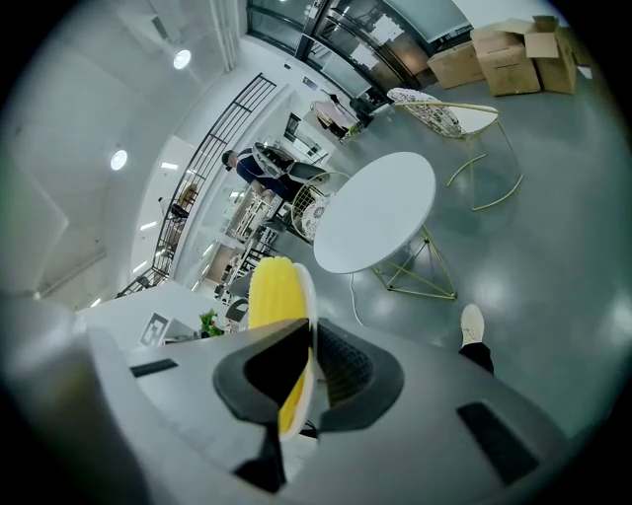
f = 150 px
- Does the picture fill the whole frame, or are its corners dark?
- The corners are dark.
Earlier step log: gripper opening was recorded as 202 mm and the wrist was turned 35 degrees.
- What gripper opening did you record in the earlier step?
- 202 mm
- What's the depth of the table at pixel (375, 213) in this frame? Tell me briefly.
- About 41.2 cm from the camera.
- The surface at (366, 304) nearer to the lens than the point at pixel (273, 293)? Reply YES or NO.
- NO.
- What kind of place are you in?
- You are in a bright indoor space with white walls and a smooth grey floor.
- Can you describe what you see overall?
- A gripper with dark fingers is in the foreground, with a bright yellow object with a white edge by its fingers. Beyond it are a round white table with gold-coloured wire legs, matching chairs, and a person in dark clothes. Cardboard boxes sit near the glass doors, and a railing runs along an upper level.
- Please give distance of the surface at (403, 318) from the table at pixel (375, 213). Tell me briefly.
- Looks like 68.5 cm.
